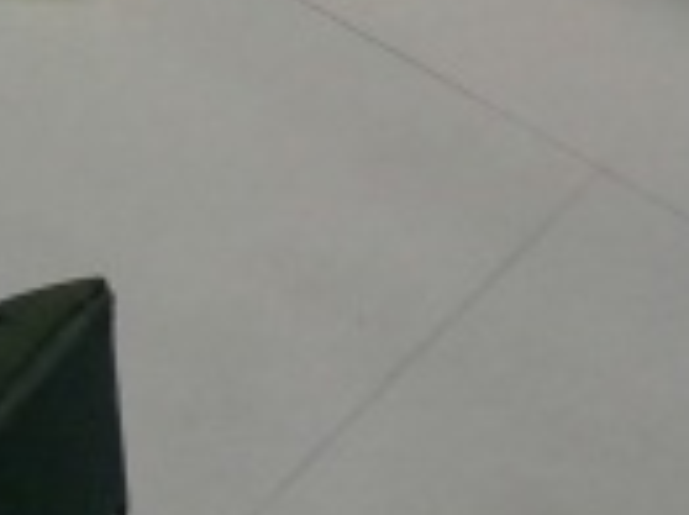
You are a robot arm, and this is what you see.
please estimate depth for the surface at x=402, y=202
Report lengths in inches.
Close to 6.9in.
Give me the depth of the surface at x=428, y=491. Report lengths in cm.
Depth: 14.5cm.
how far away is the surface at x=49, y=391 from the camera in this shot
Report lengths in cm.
8.5cm, roughly.
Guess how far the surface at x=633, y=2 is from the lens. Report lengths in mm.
Roughly 199mm from the viewpoint.
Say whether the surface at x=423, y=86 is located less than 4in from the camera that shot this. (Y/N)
N
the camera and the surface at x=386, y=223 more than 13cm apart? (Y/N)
Y
